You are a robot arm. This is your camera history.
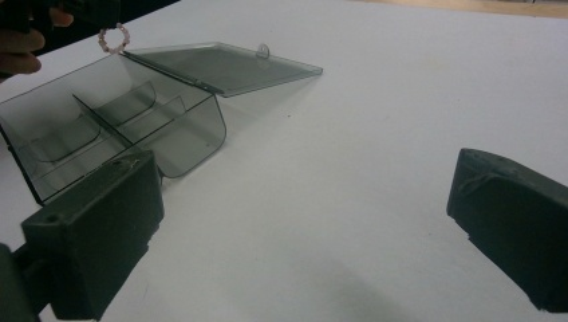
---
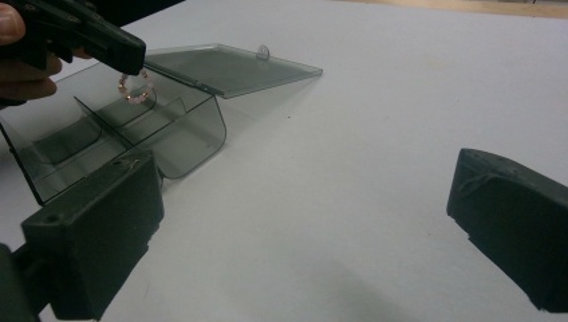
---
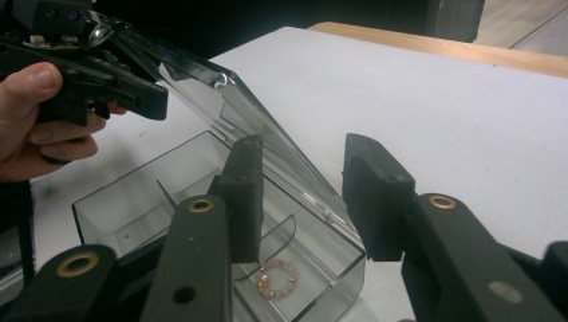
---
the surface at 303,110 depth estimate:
34.5 centimetres.
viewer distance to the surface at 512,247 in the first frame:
6.6 centimetres.
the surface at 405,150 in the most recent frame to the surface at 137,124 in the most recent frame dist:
33.3 centimetres.
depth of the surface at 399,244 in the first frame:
15.2 centimetres.
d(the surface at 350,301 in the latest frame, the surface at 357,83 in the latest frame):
28.0 centimetres.
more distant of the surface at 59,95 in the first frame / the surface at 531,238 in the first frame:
The surface at 59,95 in the first frame.
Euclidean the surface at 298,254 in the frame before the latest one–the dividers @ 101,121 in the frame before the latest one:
23.9 centimetres.
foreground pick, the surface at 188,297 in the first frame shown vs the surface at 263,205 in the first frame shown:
The surface at 188,297 in the first frame shown.
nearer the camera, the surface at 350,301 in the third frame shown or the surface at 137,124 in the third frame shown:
The surface at 350,301 in the third frame shown.
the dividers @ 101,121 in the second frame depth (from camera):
28.1 centimetres.
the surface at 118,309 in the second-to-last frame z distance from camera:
15.1 centimetres.
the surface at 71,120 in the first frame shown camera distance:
30.0 centimetres.
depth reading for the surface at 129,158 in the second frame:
7.8 centimetres.
